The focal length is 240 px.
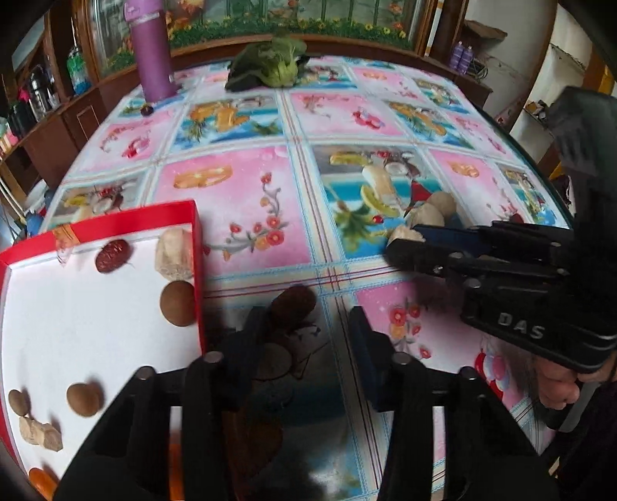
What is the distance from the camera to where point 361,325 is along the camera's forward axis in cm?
9.9

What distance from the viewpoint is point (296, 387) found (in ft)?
0.362

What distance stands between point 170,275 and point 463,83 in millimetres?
1674

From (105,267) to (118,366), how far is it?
6.7 cm

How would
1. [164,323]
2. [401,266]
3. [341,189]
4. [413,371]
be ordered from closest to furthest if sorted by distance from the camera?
[413,371]
[164,323]
[401,266]
[341,189]

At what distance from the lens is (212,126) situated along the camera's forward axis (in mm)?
228

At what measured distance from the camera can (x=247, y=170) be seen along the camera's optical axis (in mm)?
190

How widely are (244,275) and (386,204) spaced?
0.123m

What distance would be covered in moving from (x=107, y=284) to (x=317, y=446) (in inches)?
6.47

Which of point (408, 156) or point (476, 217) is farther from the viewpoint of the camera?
point (408, 156)

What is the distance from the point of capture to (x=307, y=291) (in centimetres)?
12.8

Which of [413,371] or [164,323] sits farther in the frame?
[164,323]

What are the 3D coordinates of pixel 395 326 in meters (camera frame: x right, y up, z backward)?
(0.054, -0.044, -0.131)

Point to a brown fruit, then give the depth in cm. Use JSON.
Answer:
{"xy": [291, 306], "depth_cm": 12.1}

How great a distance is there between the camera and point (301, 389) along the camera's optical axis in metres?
0.110

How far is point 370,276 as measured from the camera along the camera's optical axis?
0.147 metres

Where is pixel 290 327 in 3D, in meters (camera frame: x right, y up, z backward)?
(-0.008, -0.041, -0.126)

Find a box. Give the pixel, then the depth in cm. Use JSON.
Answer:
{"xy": [173, 253], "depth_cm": 11.7}

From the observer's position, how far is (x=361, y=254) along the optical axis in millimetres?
155
